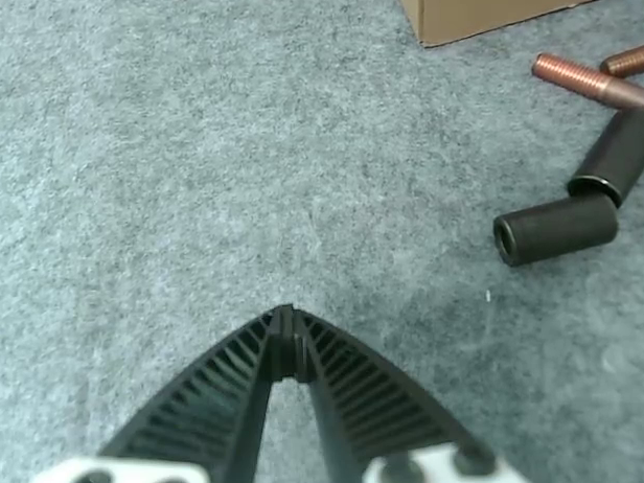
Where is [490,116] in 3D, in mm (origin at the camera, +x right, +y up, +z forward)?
(68, 50, 190)

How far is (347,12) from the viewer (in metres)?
0.228

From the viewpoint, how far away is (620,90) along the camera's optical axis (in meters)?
0.174

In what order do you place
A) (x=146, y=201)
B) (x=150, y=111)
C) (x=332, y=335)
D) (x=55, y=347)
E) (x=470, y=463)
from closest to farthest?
(x=470, y=463) < (x=332, y=335) < (x=55, y=347) < (x=146, y=201) < (x=150, y=111)

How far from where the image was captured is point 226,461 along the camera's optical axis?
0.249 feet

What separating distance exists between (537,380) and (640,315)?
0.129 feet

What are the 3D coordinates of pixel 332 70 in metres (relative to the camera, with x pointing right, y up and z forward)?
(0.005, 0.078, 0.214)

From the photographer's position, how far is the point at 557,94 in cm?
18.9

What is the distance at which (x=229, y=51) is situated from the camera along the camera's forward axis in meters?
0.230

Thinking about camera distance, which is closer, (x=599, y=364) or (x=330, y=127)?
(x=599, y=364)

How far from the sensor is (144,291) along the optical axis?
0.183 metres

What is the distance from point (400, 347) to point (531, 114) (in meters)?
0.107

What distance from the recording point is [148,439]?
8.1 cm

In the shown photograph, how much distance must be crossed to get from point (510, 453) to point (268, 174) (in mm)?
132

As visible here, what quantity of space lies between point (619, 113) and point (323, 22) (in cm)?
13.5

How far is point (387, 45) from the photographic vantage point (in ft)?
0.704

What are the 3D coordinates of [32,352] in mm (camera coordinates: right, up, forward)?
(-110, -42, 180)

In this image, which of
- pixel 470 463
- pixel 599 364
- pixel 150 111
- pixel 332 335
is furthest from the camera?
pixel 150 111

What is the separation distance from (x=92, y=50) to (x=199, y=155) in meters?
0.099

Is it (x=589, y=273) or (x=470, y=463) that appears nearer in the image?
(x=470, y=463)

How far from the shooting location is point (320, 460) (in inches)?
5.82

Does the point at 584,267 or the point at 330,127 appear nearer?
the point at 584,267
